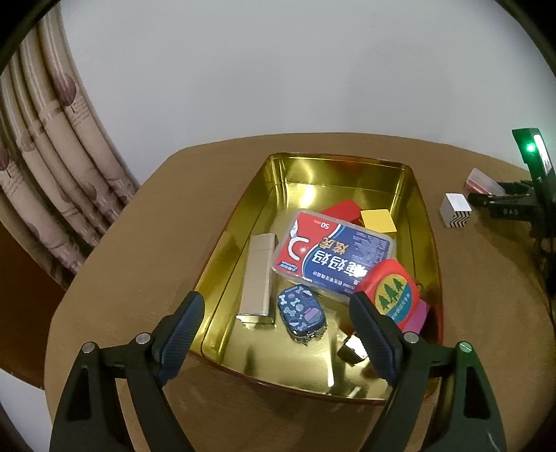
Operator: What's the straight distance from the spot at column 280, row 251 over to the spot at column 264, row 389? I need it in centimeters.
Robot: 11.3 cm
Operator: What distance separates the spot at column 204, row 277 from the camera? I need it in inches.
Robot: 6.0 in
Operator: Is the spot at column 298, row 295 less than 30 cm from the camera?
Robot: yes
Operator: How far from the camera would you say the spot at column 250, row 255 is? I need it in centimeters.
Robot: 18.8 cm
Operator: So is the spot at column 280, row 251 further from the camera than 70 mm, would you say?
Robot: yes
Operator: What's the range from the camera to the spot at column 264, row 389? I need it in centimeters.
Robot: 13.4 cm
